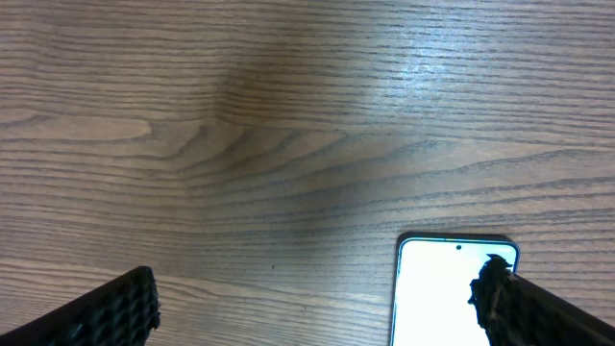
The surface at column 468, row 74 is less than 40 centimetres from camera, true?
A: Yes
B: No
A
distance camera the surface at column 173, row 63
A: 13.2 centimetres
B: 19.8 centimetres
B
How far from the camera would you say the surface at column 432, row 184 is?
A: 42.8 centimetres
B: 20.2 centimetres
B
